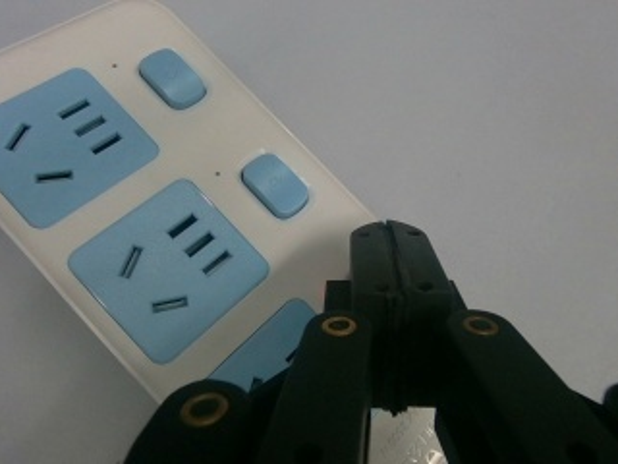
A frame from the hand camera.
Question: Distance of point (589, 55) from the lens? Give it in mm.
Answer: 196

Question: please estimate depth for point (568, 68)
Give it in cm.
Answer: 19.0

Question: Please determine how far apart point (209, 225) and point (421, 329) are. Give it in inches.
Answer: 2.3

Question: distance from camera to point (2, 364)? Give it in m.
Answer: 0.118

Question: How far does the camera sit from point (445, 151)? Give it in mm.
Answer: 163

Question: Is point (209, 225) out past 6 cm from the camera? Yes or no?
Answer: Yes

